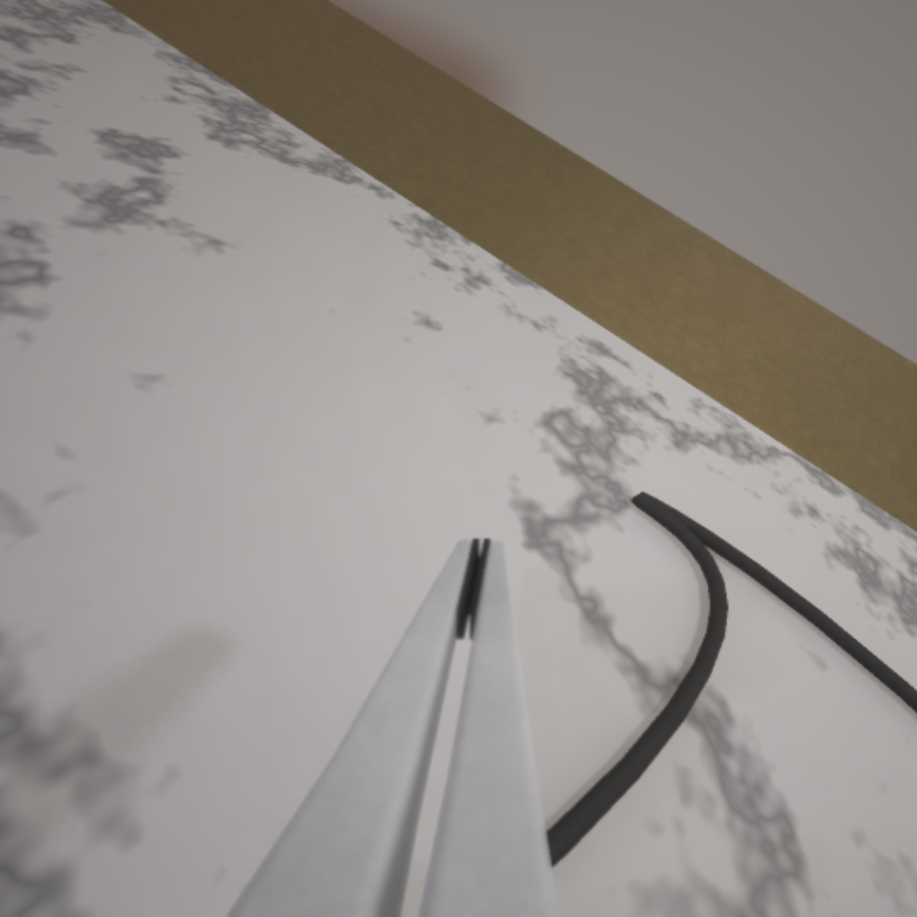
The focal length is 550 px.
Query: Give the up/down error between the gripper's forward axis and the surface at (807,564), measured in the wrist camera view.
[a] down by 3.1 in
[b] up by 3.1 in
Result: a
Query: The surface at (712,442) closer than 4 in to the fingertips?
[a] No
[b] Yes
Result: a
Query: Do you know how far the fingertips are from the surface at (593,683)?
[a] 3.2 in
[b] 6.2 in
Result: a
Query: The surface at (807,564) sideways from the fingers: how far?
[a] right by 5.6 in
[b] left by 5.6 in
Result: a
